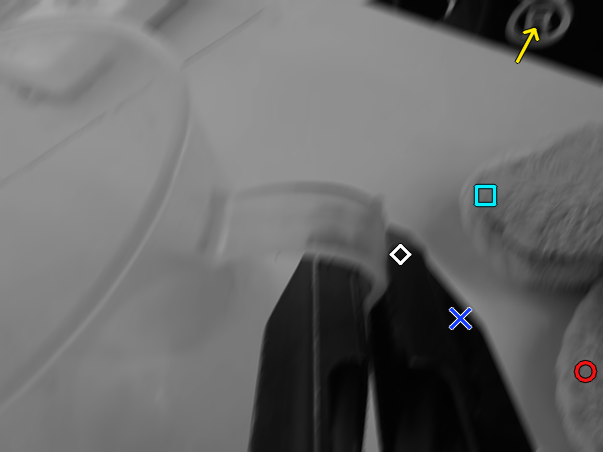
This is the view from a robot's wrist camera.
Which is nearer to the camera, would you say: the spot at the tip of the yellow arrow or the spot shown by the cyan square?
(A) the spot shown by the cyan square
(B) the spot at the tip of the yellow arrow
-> (A) the spot shown by the cyan square
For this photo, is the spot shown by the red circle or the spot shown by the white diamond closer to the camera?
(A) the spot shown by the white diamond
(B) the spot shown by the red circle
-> (A) the spot shown by the white diamond
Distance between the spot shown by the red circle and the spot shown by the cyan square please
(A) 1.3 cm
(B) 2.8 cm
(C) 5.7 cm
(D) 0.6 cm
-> (C) 5.7 cm
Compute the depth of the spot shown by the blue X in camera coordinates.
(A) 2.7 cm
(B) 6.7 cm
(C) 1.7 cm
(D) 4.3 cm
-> (B) 6.7 cm
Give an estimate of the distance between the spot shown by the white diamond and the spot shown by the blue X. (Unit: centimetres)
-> 1.5 cm
